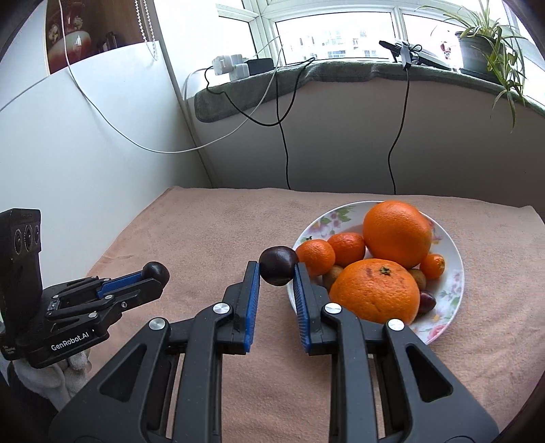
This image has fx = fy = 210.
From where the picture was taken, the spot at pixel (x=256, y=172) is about 525 millimeters away.
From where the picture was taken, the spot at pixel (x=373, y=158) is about 387 millimeters away.
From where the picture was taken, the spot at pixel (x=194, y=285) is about 243 millimeters away.
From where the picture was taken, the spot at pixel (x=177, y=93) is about 451 millimeters away.
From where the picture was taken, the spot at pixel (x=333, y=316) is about 74 millimeters away.
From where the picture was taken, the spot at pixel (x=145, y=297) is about 139 millimeters away.
